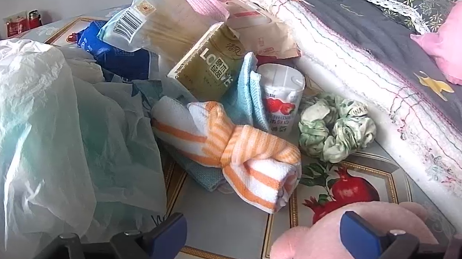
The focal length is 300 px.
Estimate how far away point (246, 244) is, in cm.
22.0
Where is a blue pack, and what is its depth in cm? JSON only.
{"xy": [129, 65], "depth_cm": 27.6}
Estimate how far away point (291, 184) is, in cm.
23.9
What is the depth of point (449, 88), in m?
0.384
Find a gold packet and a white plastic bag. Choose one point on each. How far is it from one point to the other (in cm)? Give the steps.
Gold packet: at (208, 69), depth ≈ 27.5 cm
White plastic bag: at (26, 177), depth ≈ 11.4 cm
Offset across the image ≈ 11.4 cm
Depth offset = 27.5 - 11.4 = 16.1 cm
Distance = √(offset across the image² + depth offset²) = √(11.4² + 16.1²) = 19.7 cm
